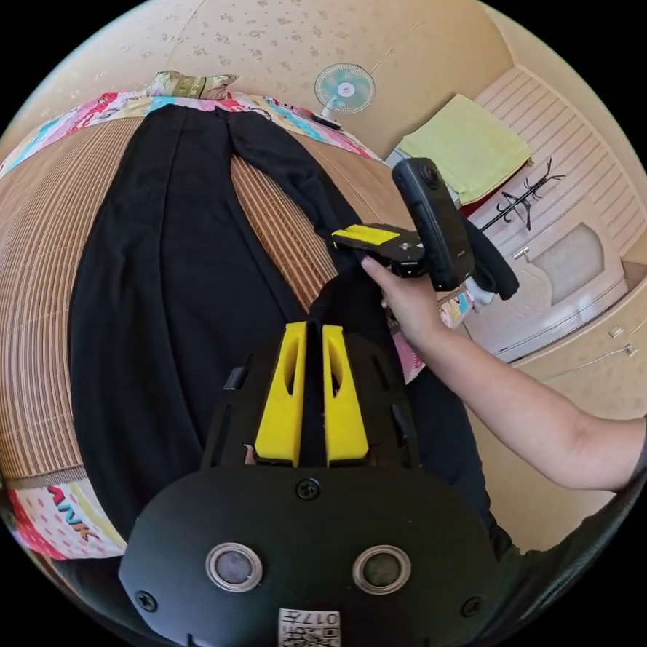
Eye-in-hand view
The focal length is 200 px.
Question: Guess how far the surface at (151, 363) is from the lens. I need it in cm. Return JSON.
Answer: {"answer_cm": 14.6}

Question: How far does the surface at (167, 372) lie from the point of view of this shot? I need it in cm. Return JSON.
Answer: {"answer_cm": 15.2}

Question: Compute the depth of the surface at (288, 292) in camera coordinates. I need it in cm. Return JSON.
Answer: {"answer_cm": 25.2}

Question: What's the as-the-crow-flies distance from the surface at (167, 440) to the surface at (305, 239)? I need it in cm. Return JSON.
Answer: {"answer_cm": 33.0}

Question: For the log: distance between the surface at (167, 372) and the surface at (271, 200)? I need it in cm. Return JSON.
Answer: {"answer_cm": 33.2}

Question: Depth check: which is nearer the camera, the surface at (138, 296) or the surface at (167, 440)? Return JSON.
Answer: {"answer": "surface at (167, 440)"}

